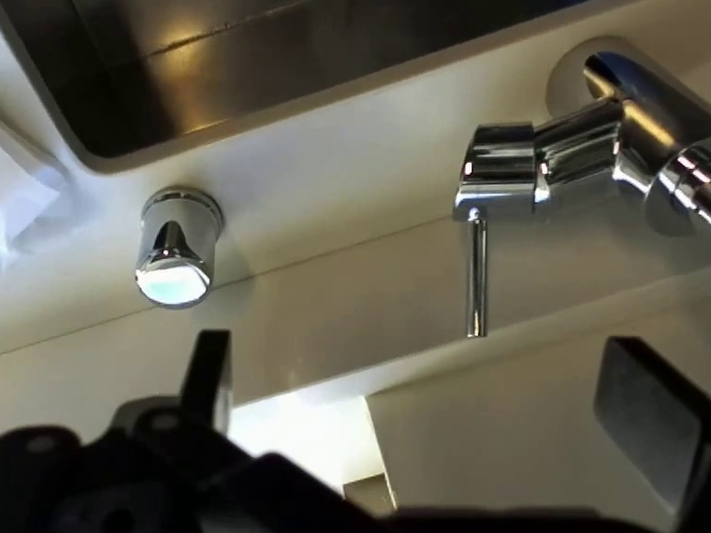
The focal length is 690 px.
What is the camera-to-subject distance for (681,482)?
135mm

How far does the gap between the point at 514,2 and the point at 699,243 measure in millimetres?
185

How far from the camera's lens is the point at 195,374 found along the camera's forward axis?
0.431 feet

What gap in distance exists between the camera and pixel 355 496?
0.418 meters

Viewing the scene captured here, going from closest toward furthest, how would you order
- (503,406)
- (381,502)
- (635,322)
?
1. (503,406)
2. (635,322)
3. (381,502)

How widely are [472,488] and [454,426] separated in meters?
0.035

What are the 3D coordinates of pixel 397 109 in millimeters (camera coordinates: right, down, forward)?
(22, -85, 381)

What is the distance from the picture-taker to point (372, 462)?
0.416 meters

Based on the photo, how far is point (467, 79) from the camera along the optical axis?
37.9 cm

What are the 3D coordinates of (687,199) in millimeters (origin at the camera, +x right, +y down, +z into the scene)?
(140, -28, 309)

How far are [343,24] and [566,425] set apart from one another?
29.8 centimetres

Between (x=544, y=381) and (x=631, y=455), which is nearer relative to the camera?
(x=631, y=455)

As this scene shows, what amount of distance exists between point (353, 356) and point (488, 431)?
7.7 centimetres

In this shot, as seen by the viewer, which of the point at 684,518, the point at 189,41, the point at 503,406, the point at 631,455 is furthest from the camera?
the point at 189,41

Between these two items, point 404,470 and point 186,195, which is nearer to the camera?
point 404,470

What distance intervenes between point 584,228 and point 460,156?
79 millimetres

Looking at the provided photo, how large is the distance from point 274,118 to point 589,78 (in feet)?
0.542

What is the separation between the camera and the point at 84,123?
1.414 ft

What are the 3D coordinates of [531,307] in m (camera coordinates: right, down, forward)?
(0.090, 0.021, 0.366)

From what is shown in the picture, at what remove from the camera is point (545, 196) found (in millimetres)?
339

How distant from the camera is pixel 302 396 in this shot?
359 mm

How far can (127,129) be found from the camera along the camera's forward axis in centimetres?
41.7

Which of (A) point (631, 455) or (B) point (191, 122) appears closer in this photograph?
(A) point (631, 455)
